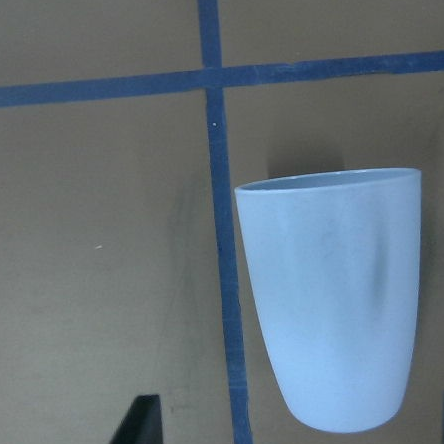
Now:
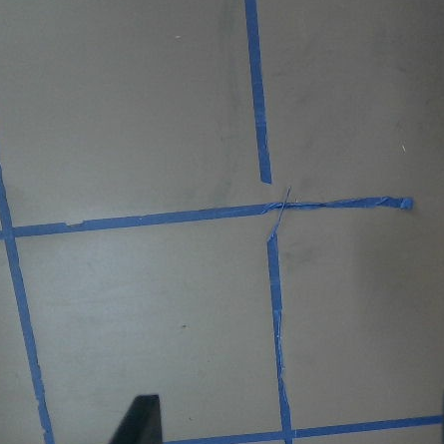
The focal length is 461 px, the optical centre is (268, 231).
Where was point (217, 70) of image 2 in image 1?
[165, 294]
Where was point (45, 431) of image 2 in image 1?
out of view
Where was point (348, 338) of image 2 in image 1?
out of view
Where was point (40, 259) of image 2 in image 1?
out of view
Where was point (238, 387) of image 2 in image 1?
out of view
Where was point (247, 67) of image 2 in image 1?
[217, 289]
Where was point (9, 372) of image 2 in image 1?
out of view
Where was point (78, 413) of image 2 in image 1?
out of view
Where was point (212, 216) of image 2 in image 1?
out of view
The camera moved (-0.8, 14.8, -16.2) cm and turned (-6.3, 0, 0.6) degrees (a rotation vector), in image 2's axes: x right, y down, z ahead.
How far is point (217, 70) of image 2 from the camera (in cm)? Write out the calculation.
Match in image 1: (165, 294)
Lens distortion: small
With the camera's turn undone = (165, 294) rotated by (6.3, 0, -0.6) degrees = (166, 244)
Disparity in y = 244 - 70 = 174 px
Pixels from centre = 244 - 231 = 13 px
Depth = (focal length * move down - pixels from centre * move ahead) / disparity = (461 * 14.8 - 13 * (-16.2)) / 174 = (6822.8 - (-210.6)) / 174 = 7033.4 / 174 = 40.4 cm
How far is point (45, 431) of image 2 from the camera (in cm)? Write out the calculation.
Match in image 1: out of view, so can't triangulate
Depth ≈ 47.1 cm
